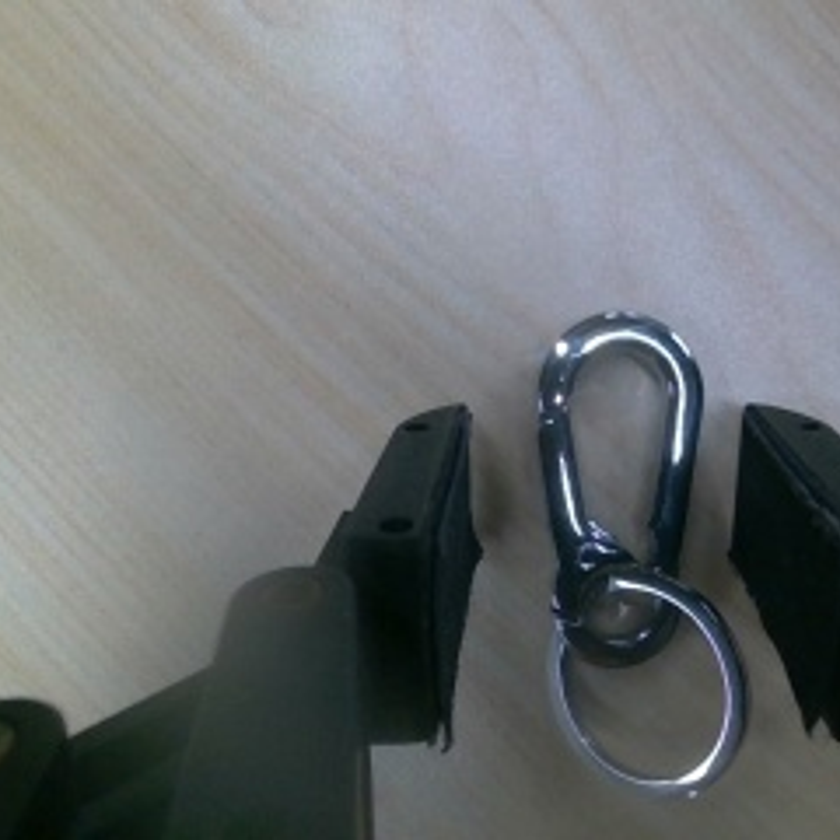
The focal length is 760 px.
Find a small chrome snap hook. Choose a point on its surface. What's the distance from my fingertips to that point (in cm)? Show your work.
Where the fingertips would meet: at (598, 463), depth ≈ 11.2 cm
Small chrome snap hook: at (603, 579), depth ≈ 9.6 cm
Ahead = object depth - fingertip depth = 9.6 - 11.2 = -1.6 cm
Right of the fingertips ≈ -0.1 cm
Down from the fingertips ≈ 1.4 cm
Distance = √(ahead² + right² + down²) = √((-1.6)² + (-0.1)² + 1.4²) = 2.1 cm
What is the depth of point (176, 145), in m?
0.113
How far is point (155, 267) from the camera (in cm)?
11.4
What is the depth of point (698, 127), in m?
0.110
